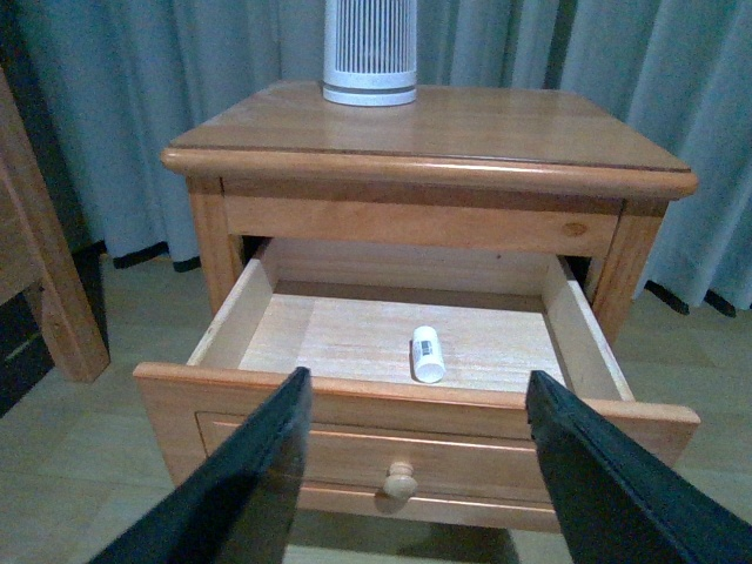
Given the gripper's current pointing direction, how far ahead of the fingertips is the medicine bottle at (428, 353)? Round it. Spell it out.
Twenty-eight centimetres

What side-to-side motion aligns the claw with the medicine bottle at (428, 353)? Round it. Spell it out.
Four centimetres right

If I wanted my jaws lined up with the drawer at (353, 394), how far would I slide sideways? Round it. Spell it out.
Two centimetres left

By how much should the gripper move forward to bring its tips level with the drawer at (353, 394)? Round it. Spell it out.
Fourteen centimetres

In the wrist cam, what up/down offset separates the end effector's pointing axis from the drawer at (353, 394)? Round it. Spell it out.
Thirteen centimetres down

